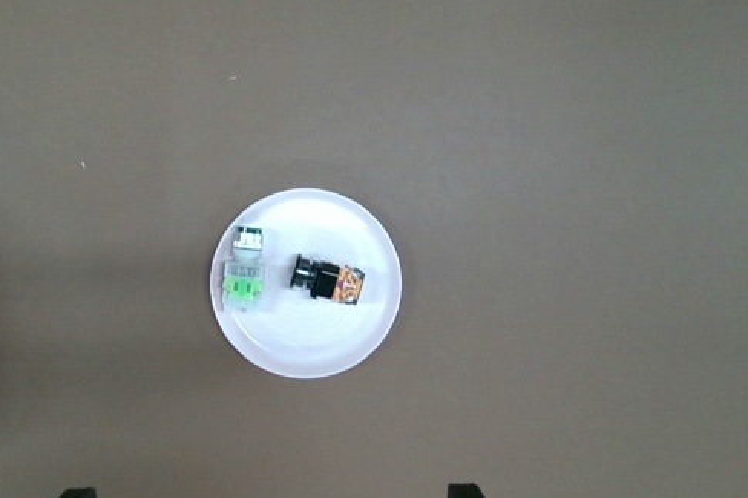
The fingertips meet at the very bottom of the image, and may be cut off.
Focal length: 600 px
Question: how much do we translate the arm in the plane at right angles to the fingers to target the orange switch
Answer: The lateral and vertical move bringing the gripper in line with the orange switch is 2.8 centimetres to the right and 1.1 centimetres up.

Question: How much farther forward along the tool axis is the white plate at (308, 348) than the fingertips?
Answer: The forward distance from the fingertips along the gripper's pointing direction to the white plate is 42.8 centimetres.

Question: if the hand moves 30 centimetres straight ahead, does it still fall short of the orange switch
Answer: Yes.

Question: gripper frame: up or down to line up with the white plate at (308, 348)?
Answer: To aim directly at the white plate at (308, 348), the end effector must shift, in its own frame, down.

